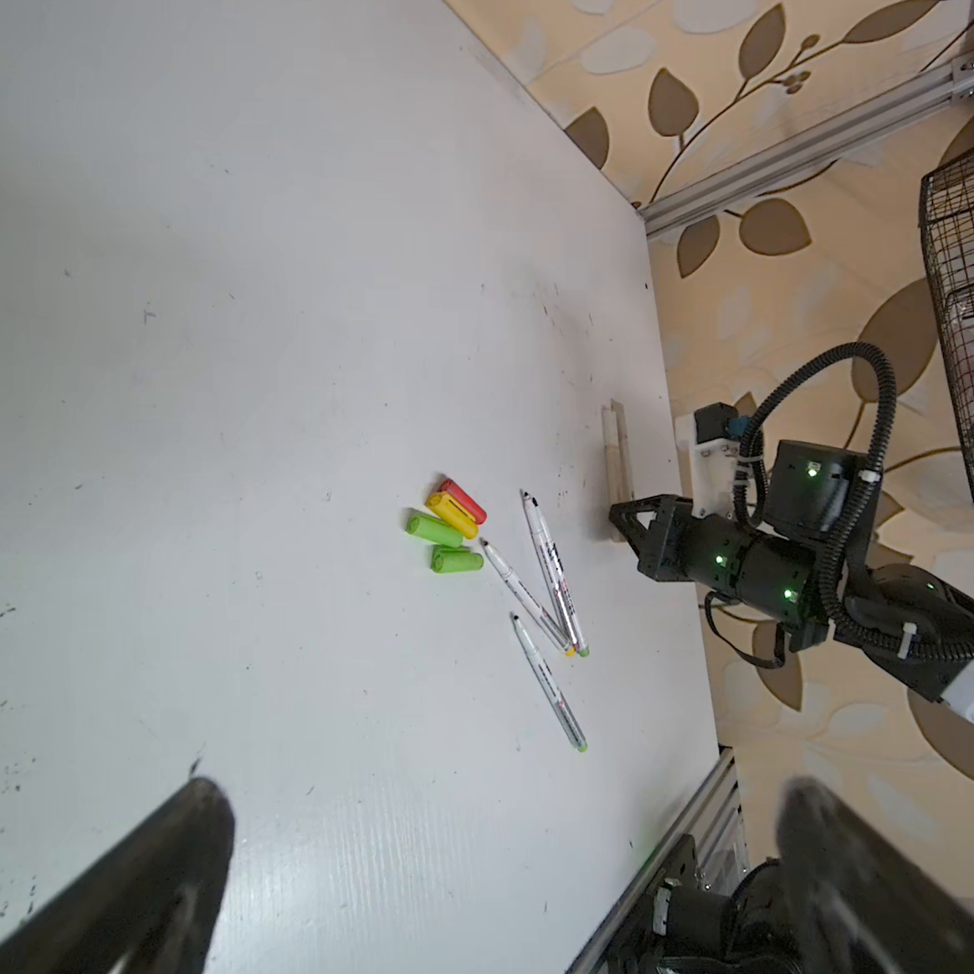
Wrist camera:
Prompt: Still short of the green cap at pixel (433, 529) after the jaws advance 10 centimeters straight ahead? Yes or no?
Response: Yes.

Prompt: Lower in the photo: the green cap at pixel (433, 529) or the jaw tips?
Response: The jaw tips.

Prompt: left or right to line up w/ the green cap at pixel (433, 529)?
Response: left

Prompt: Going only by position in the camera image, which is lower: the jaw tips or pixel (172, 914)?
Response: Pixel (172, 914).

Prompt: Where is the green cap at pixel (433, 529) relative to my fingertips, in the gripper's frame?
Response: Left 4.1 centimeters, down 8.6 centimeters, forward 23.8 centimeters.

